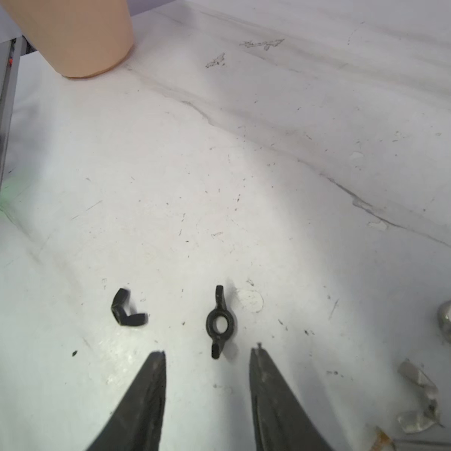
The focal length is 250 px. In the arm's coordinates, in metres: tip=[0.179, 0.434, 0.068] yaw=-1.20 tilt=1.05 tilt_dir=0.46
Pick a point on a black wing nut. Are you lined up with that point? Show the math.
Black wing nut: pixel (221, 321)
Spot straight below the gripper: (216, 371)
Error right in the picture ≈ 0.004 m
Error up in the picture ≈ 0.024 m
Picture right, in the arm's axes = (cos(yaw), sin(yaw)) = (cos(-1.20), sin(-1.20)) = (0.362, -0.932)
Picture up, in the arm's axes = (-sin(yaw), cos(yaw)) = (0.932, 0.362)
Move = error right * picture right + error up * picture up = 0.004 * (0.362, -0.932) + 0.024 * (0.932, 0.362) = (0.024, 0.005) m
Goal = tip + move = (0.179, 0.434) + (0.024, 0.005) = (0.203, 0.439) m
Distance to move = sqrt(0.024^2 + 0.005^2) = 0.025 m
Lined up (within 0.02 m)? 0.025 >= 0.02, so no
